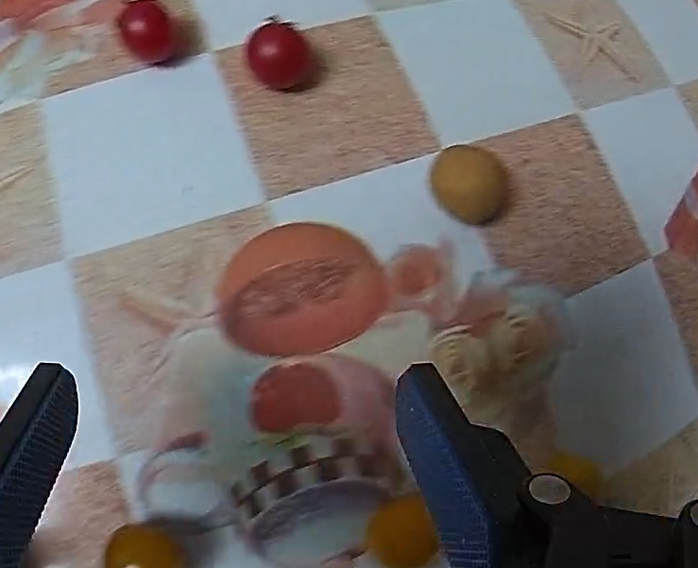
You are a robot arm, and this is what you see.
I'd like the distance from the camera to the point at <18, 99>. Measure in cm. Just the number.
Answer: 17.8
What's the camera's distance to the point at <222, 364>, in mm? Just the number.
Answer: 168
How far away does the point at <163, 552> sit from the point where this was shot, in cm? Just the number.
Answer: 13.7
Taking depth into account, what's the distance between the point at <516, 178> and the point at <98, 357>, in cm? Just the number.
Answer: 15.3
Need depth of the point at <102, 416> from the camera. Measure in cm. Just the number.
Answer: 15.8
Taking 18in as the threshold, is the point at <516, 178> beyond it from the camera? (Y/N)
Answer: N
